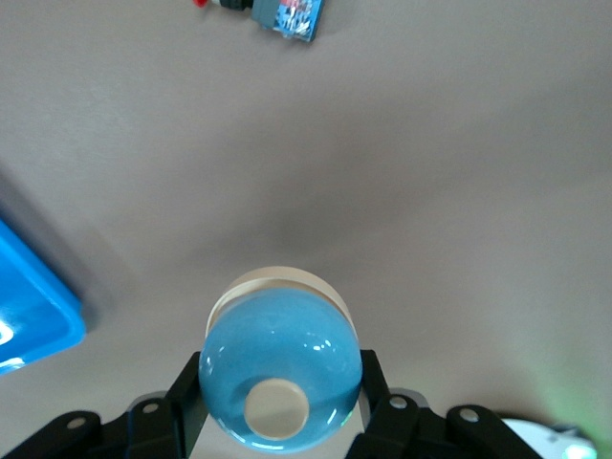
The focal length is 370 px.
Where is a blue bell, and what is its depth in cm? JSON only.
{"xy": [281, 381], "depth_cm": 10.9}
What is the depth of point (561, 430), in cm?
39.7
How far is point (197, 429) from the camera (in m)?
0.134
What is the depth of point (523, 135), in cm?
25.8
